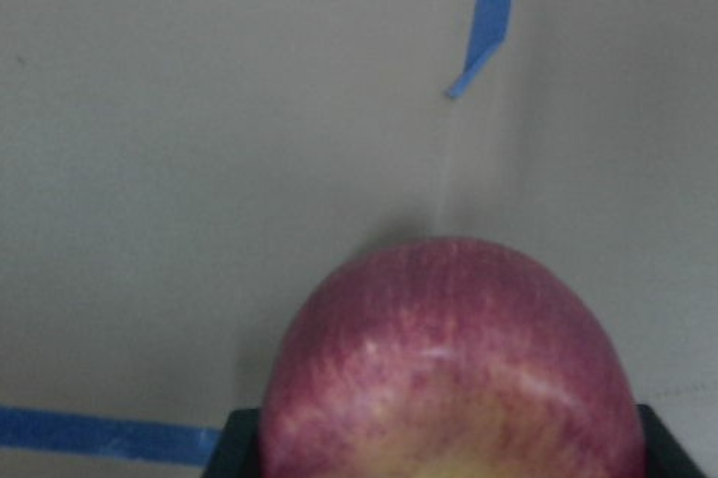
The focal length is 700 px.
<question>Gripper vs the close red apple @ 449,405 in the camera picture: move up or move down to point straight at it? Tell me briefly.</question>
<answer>Go up.</answer>
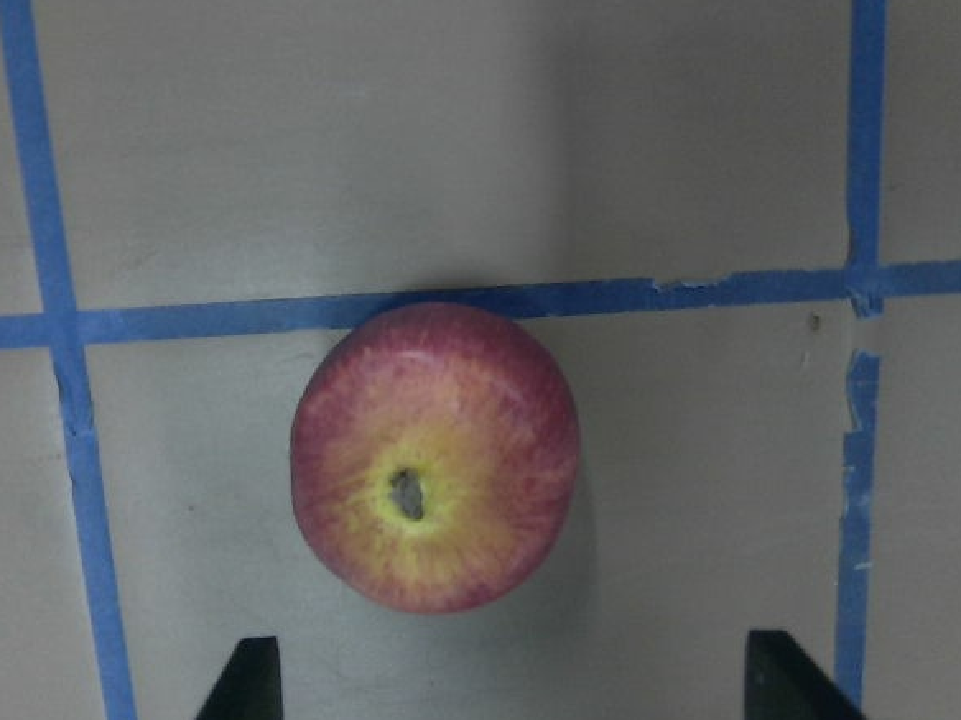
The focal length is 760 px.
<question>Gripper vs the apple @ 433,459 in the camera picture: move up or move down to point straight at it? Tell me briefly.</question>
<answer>Go up.</answer>
